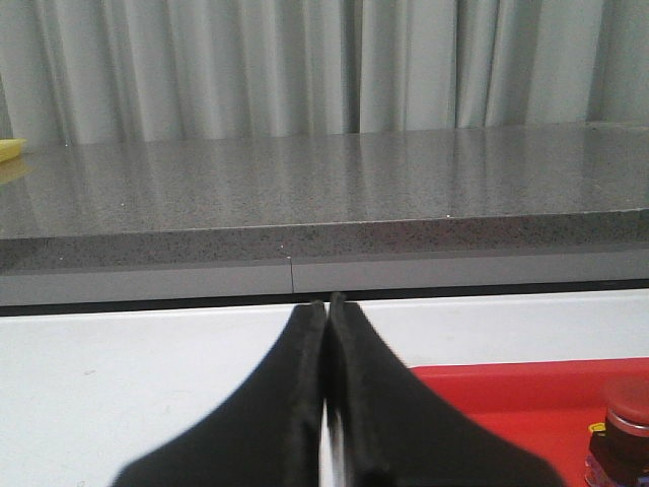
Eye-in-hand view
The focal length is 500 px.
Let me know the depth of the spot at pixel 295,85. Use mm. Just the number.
1094
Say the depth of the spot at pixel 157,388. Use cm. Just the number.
44.1
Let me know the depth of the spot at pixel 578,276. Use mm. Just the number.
563
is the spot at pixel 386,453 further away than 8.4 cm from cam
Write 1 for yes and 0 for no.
0
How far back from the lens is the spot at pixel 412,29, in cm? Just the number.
105.1
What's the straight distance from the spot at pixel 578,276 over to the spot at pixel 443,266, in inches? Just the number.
5.9
